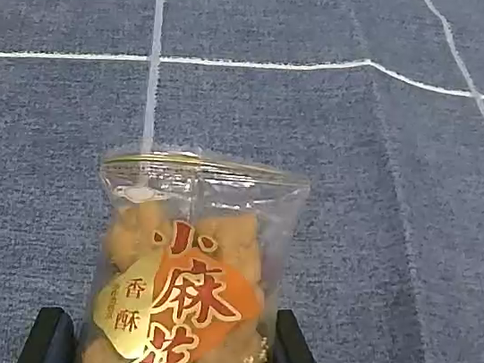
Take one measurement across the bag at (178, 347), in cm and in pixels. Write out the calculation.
Actual size ≈ 3.7 cm
Opposite edges: (80, 335), (266, 359)
Size in the image = √((266 − 80)² + (359 − 335)²) = 188 px
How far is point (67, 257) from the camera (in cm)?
14.0
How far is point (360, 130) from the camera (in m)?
0.17
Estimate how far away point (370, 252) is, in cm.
14.2
